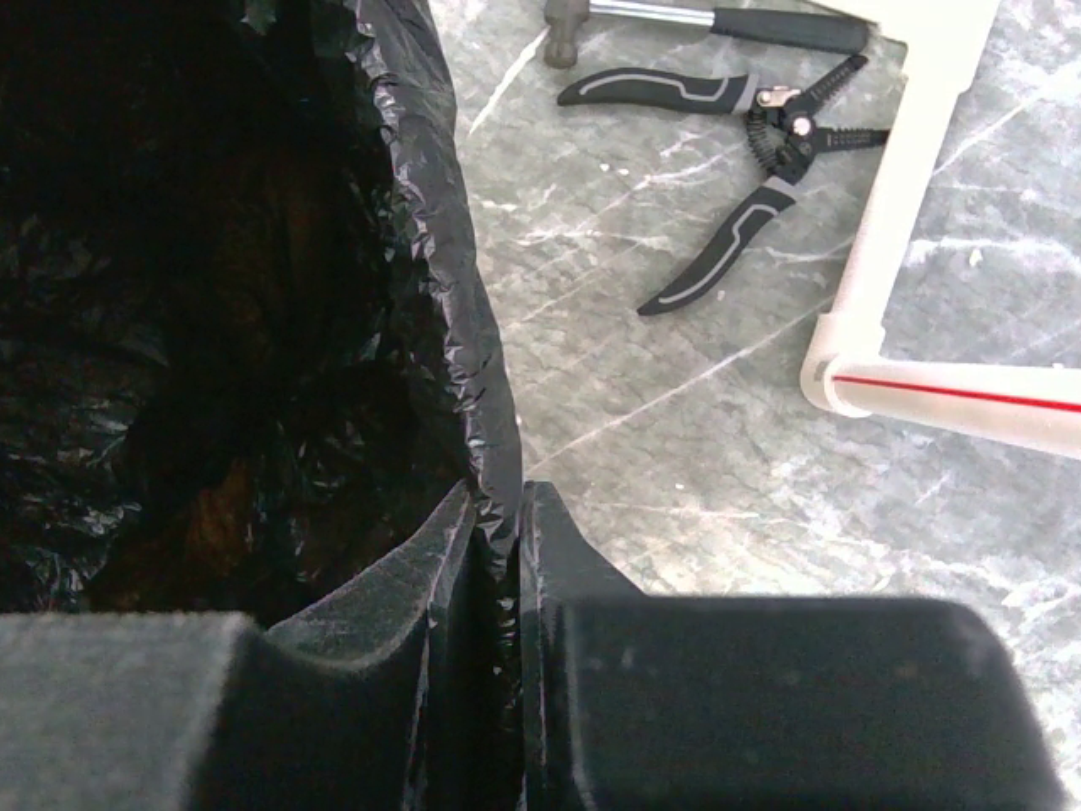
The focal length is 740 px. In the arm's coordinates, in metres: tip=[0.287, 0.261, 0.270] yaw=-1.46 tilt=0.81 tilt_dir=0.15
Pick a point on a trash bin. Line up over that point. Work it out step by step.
Trash bin: at (157, 381)
Spot straight below the gripper: (549, 405)
Offset right in the picture ≈ -0.142 m
Offset up in the picture ≈ 0.019 m
Picture right, in the arm's axes = (cos(yaw), sin(yaw)) = (cos(-1.46), sin(-1.46)) = (0.111, -0.994)
Picture up, in the arm's axes = (-sin(yaw), cos(yaw)) = (0.994, 0.111)
Move = offset right × picture right + offset up × picture up = -0.142 × (0.111, -0.994) + 0.019 × (0.994, 0.111) = (0.003, 0.143) m
New position = tip + move = (0.287, 0.261) + (0.003, 0.143) = (0.290, 0.404) m
Distance to move = √(0.003² + 0.143²) = 0.143 m
Lined up before the move (within 0.02 m)? 0.143 ≥ 0.02, so no
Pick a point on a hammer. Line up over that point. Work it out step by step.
Hammer: at (835, 38)
Spot straight below the gripper: (549, 405)
Offset right in the picture ≈ 0.151 m
Offset up in the picture ≈ 0.192 m
Picture right, in the arm's axes = (cos(yaw), sin(yaw)) = (cos(-1.46), sin(-1.46)) = (0.111, -0.994)
Picture up, in the arm's axes = (-sin(yaw), cos(yaw)) = (0.994, 0.111)
Move = offset right × picture right + offset up × picture up = 0.151 × (0.111, -0.994) + 0.192 × (0.994, 0.111) = (0.208, -0.129) m
New position = tip + move = (0.287, 0.261) + (0.208, -0.129) = (0.495, 0.132) m
Distance to move = √(0.208² + (-0.129)²) = 0.245 m
Lined up before the move (within 0.02 m)? 0.245 ≥ 0.02, so no
